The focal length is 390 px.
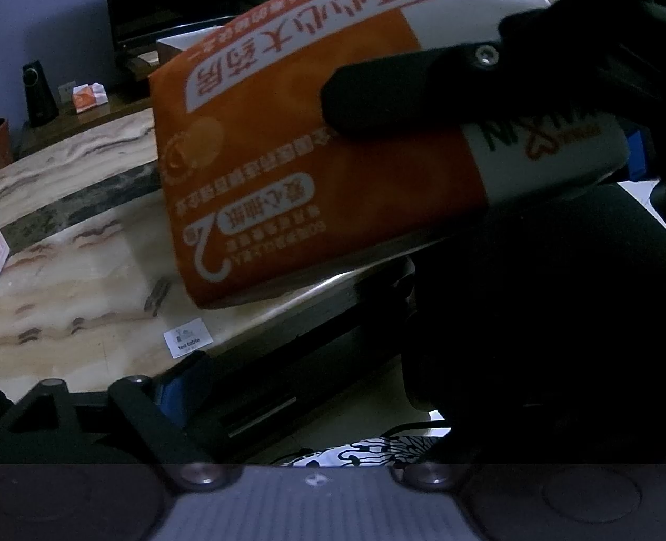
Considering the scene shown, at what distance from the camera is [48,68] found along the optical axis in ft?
3.822

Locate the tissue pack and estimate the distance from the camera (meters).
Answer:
(326,130), 0.084 meters

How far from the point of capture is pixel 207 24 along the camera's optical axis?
1.342m

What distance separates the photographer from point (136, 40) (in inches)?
47.54

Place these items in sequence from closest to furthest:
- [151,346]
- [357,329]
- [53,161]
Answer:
[151,346]
[357,329]
[53,161]

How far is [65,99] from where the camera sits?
1300mm

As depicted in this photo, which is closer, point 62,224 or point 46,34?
point 62,224

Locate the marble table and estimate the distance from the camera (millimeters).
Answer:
[78,293], 405 millimeters

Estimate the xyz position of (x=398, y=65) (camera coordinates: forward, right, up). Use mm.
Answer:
(73, 14, 43)

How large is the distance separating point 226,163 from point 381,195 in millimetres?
39

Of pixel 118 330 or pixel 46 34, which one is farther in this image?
pixel 46 34

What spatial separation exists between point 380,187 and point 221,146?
0.137 ft

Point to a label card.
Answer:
[187, 336]

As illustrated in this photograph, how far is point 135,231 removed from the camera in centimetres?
48.9

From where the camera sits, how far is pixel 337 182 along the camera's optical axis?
0.084 meters

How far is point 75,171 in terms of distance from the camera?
2.019 ft

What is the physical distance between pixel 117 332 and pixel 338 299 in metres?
0.257

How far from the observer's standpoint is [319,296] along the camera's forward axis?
438mm

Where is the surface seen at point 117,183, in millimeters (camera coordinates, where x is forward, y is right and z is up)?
(579, -365, 148)

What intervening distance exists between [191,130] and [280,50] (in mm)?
32
